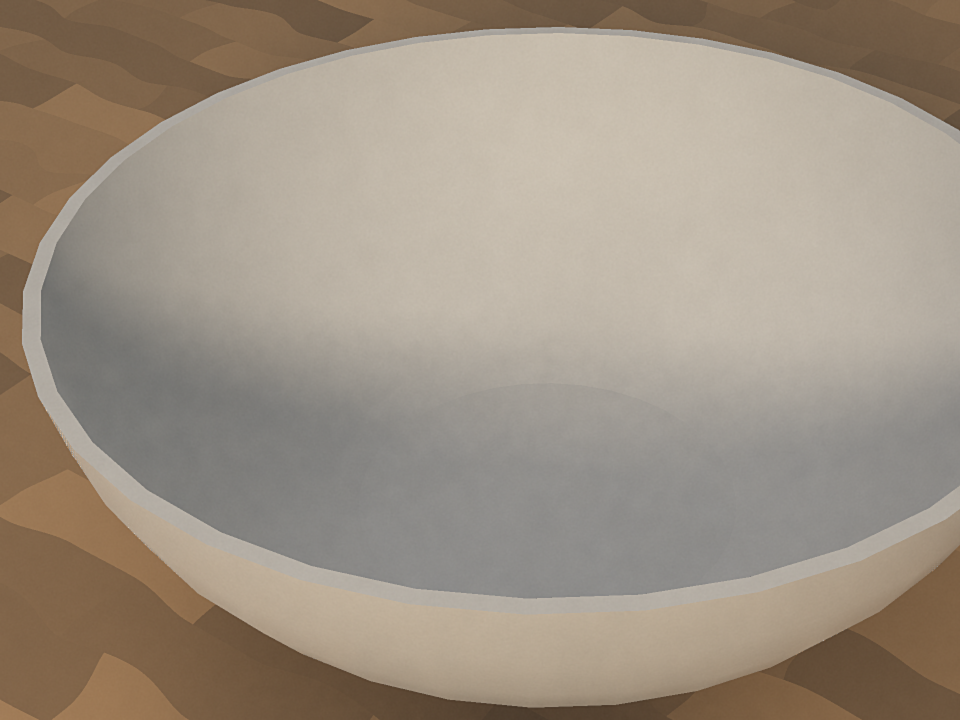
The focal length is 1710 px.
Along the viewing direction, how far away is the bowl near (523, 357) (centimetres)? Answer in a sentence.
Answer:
In camera coordinates, the bowl near (523, 357) has a depth of 36.3 centimetres.
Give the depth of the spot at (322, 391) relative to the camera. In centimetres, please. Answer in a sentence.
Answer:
The camera sees the spot at (322, 391) at a depth of 34.8 centimetres.
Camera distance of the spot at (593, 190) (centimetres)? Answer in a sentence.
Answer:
In this image, the depth of the spot at (593, 190) is roughly 37.2 centimetres.
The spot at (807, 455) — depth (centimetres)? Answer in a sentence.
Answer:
From the lens, the spot at (807, 455) is about 33.0 centimetres away.
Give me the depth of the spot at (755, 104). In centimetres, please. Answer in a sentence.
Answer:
In this image, the depth of the spot at (755, 104) is roughly 35.7 centimetres.
